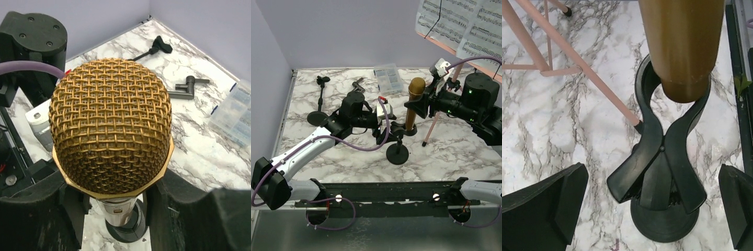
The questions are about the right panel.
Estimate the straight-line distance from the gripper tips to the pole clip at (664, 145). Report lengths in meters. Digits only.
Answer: 0.03
